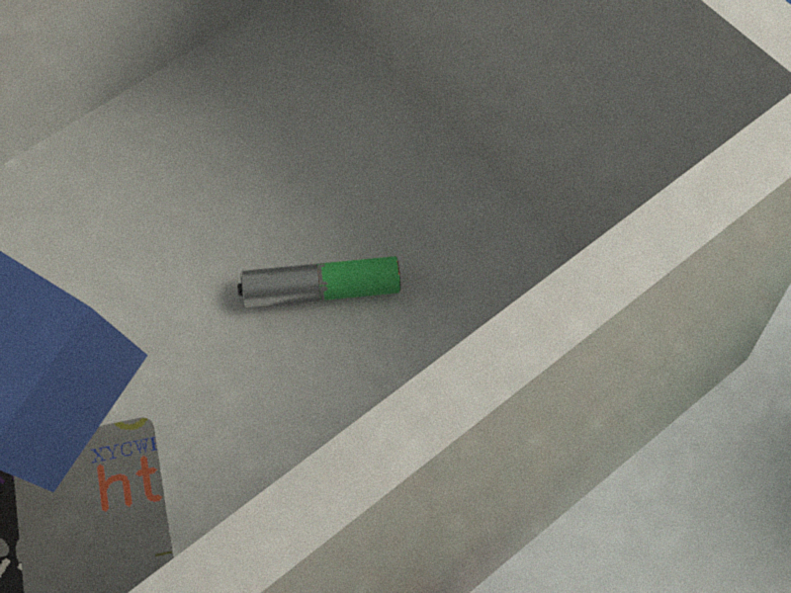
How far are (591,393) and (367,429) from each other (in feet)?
0.203

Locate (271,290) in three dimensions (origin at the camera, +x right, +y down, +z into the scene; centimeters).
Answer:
(-3.4, -0.2, 35.2)

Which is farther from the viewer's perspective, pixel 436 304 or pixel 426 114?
pixel 426 114

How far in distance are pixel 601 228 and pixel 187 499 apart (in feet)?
0.439

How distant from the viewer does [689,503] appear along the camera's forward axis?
336 millimetres

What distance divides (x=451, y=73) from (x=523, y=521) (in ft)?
0.446

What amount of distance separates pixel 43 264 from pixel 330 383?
9.1cm

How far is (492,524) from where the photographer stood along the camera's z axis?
0.929 feet

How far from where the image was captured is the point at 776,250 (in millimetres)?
280

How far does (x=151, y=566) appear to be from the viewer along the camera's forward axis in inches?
12.67

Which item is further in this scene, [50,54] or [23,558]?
[50,54]

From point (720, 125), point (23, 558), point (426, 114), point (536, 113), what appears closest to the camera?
point (720, 125)

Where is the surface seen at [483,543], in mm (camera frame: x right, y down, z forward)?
(20, 56, 291)

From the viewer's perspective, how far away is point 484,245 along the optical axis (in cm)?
37.0

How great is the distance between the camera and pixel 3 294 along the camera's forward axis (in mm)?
258

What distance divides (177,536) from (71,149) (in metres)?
0.128

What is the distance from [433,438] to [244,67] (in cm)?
21.7

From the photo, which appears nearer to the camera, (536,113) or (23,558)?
(23,558)

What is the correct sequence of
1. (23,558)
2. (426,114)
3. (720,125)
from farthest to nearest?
1. (426,114)
2. (23,558)
3. (720,125)

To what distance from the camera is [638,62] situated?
0.293 meters

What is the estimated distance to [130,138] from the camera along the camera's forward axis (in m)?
0.387

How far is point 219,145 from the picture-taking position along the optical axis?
0.387 meters

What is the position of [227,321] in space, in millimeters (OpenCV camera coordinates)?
(-47, 7, 357)
